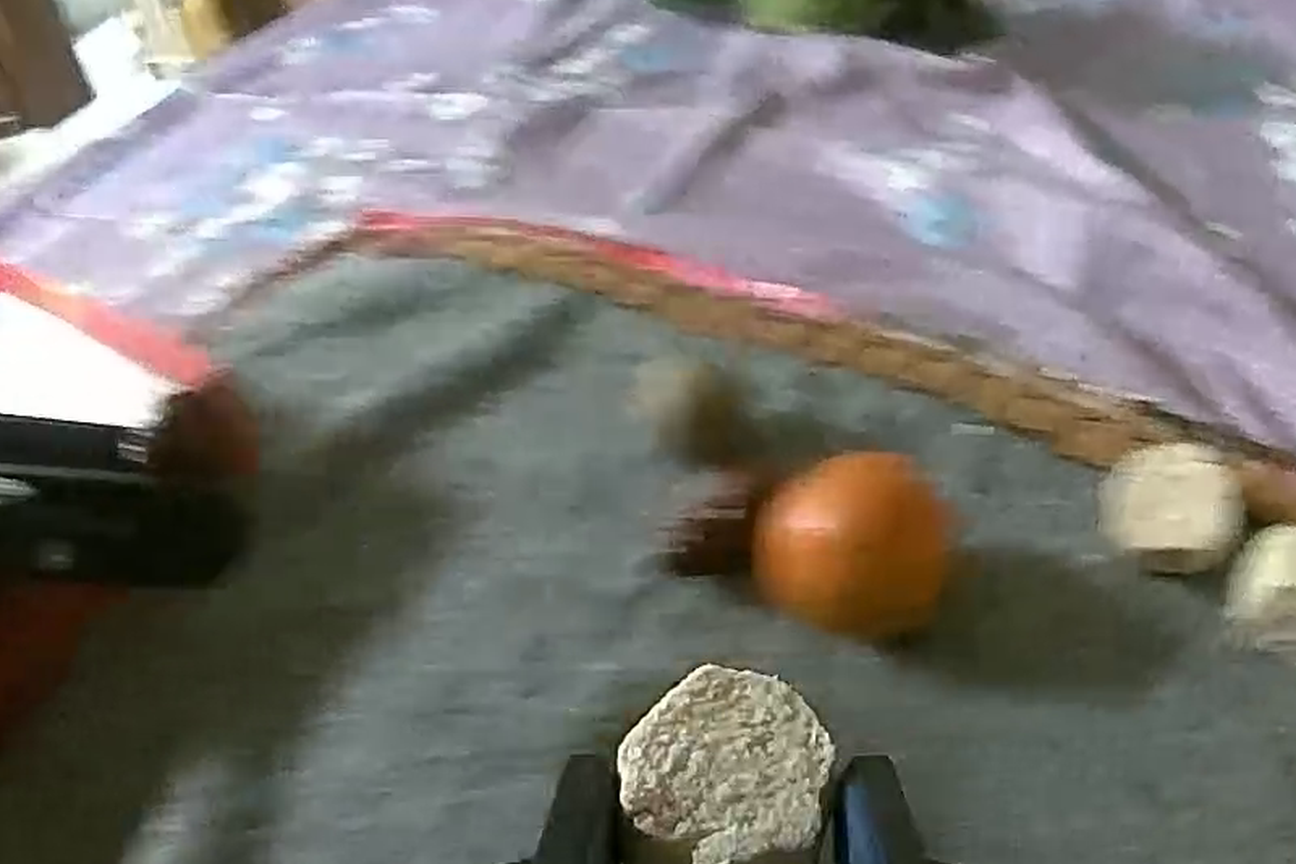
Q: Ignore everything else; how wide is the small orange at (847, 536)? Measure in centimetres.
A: 3.5
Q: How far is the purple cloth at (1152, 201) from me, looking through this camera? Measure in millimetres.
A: 252
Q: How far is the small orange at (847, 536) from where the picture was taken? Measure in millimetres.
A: 169
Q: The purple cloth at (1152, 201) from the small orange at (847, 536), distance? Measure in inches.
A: 6.4
